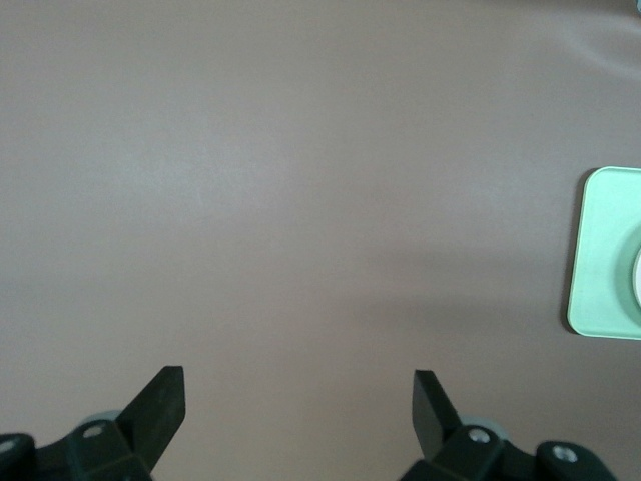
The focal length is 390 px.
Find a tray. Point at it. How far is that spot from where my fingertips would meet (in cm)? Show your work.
Where the fingertips would meet: at (299, 391), depth ≈ 16.4 cm
Tray: at (605, 251), depth ≈ 60.2 cm
Forward = object depth - fingertip depth = 60.2 - 16.4 = 43.8 cm
Right of the fingertips ≈ 45.2 cm
Down from the fingertips ≈ -5.3 cm
Straight-line distance = √(forward² + right² + down²) = √(43.8² + 45.2² + (-5.3)²) = 63.2 cm
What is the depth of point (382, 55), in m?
0.583
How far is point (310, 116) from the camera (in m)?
0.590
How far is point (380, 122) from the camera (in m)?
0.591
